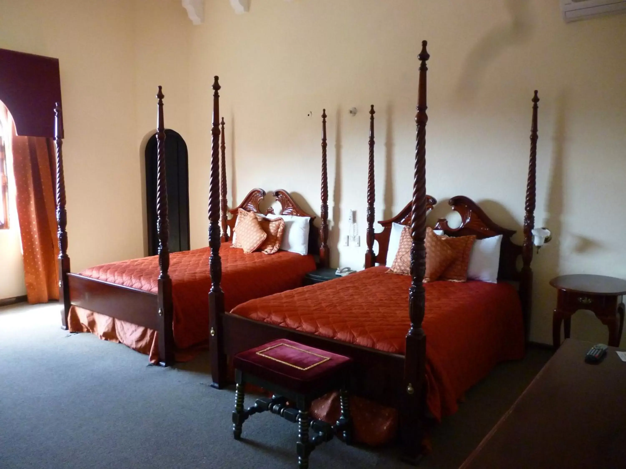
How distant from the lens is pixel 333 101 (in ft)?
14.3

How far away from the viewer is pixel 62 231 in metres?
3.88

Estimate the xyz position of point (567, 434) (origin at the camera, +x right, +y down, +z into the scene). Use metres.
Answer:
(0.64, 0.51, 1.16)

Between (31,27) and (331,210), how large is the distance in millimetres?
3469

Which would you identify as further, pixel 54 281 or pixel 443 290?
pixel 54 281

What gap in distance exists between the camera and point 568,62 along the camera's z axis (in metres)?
3.18

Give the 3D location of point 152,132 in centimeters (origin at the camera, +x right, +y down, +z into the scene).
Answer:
(-194, -123, 555)

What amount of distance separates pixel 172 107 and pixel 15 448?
4.05 m

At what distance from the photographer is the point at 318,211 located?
15.0ft

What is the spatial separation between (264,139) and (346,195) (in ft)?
3.84

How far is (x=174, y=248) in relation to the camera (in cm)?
585

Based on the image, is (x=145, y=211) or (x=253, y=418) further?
(x=145, y=211)

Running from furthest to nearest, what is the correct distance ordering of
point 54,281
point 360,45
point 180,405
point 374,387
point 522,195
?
1. point 54,281
2. point 360,45
3. point 522,195
4. point 180,405
5. point 374,387

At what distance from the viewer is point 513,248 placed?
343 cm

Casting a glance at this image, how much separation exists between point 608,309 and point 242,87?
396cm

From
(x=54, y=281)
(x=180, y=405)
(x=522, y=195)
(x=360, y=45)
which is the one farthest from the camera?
(x=54, y=281)

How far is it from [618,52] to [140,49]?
15.8 feet

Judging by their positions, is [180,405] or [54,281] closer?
[180,405]

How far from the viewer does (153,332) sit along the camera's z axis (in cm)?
330

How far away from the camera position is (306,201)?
4.66 meters

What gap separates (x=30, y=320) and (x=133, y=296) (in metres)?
1.57

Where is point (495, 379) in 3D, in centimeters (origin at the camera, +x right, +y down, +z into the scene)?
(116, 93, 292)

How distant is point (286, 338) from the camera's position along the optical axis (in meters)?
2.44
